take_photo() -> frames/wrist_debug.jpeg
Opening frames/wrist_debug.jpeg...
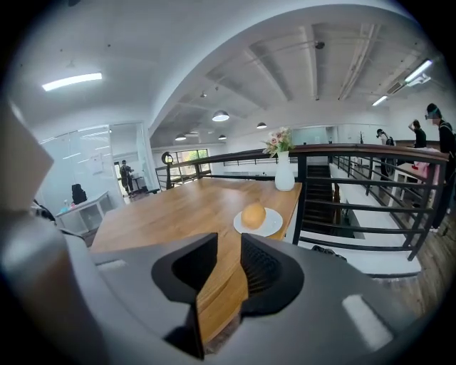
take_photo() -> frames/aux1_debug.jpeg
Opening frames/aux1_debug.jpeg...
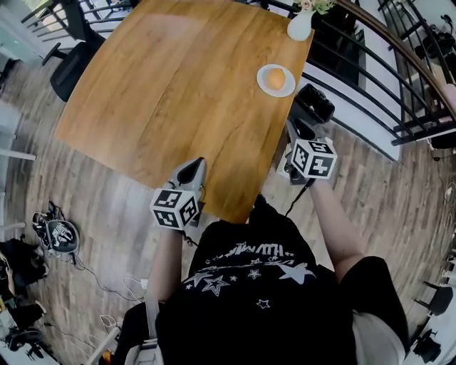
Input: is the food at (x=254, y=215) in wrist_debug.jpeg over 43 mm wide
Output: yep
